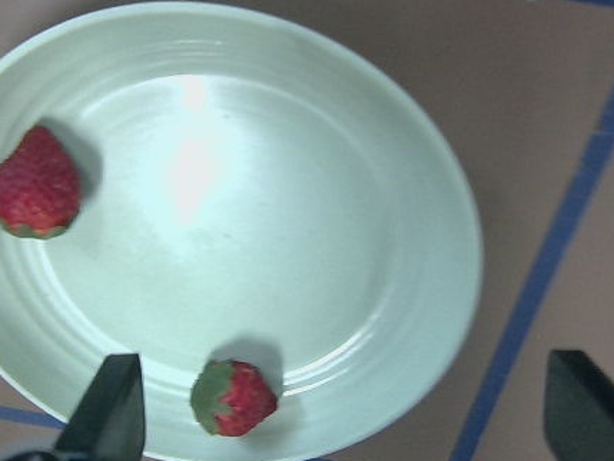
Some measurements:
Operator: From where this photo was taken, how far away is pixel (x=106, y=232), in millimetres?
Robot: Maybe 254mm.
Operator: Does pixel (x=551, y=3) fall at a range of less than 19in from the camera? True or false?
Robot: True
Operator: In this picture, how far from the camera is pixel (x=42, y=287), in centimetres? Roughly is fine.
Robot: It's roughly 27cm from the lens.
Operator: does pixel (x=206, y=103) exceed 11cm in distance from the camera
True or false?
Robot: True
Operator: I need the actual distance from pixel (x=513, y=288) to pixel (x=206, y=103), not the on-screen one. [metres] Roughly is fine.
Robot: Close to 0.14m.
